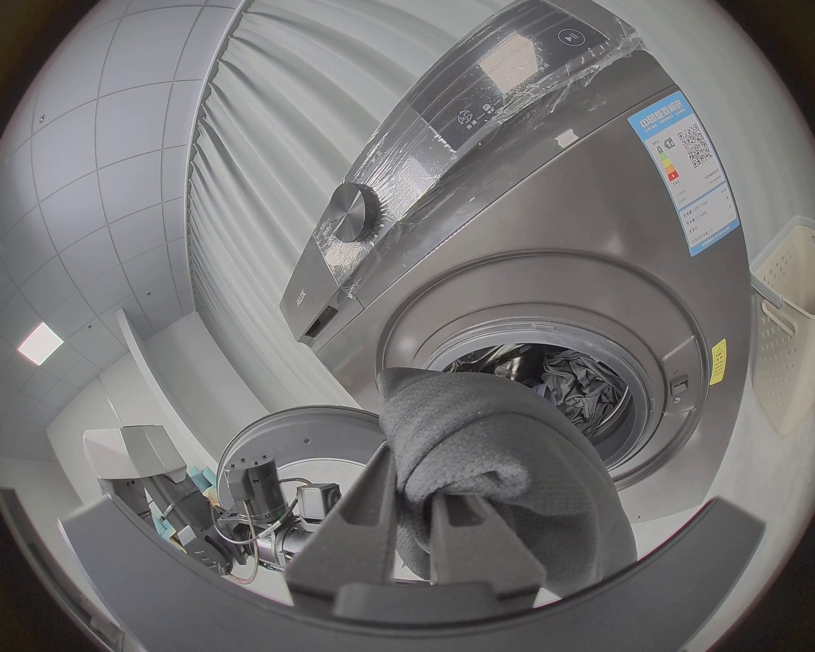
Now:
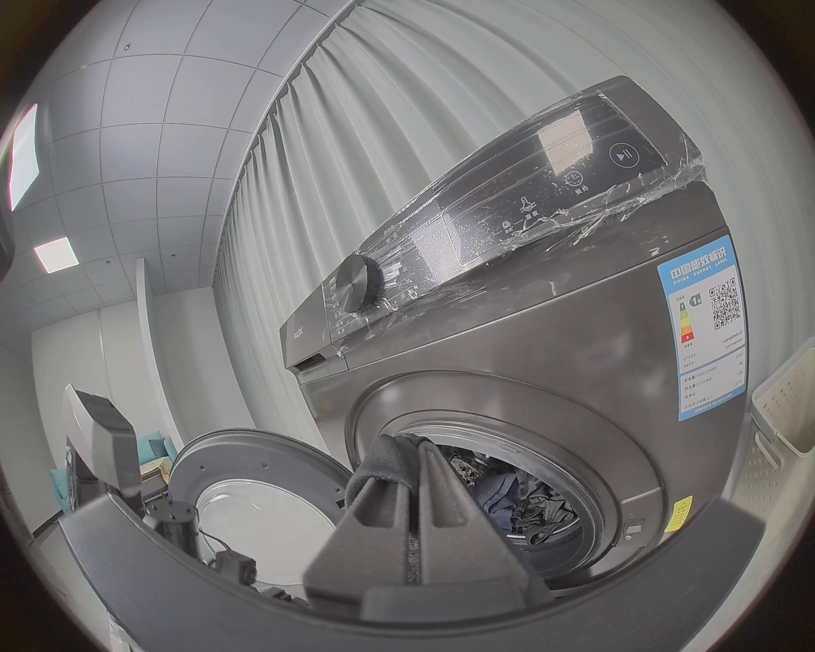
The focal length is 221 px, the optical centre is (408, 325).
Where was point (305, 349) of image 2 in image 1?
[314, 308]
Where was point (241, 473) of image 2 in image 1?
[287, 457]
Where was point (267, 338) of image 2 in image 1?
[266, 336]
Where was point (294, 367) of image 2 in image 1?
[306, 335]
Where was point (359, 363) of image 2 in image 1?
[374, 295]
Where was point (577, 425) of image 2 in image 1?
[603, 282]
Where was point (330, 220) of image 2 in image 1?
[293, 197]
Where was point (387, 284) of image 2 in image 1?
[384, 200]
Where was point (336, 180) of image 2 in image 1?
[287, 155]
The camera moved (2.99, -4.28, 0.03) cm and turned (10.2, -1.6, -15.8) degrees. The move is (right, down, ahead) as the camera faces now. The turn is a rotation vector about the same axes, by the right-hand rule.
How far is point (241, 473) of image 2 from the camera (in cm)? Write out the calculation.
Match in image 1: (287, 457)
Lens distortion: too large to triangulate
Depth by eye ≈ 26.9 cm
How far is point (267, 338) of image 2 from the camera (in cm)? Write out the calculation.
Match in image 1: (266, 336)
Lens distortion: too large to triangulate
Depth by eye ≈ 170.7 cm
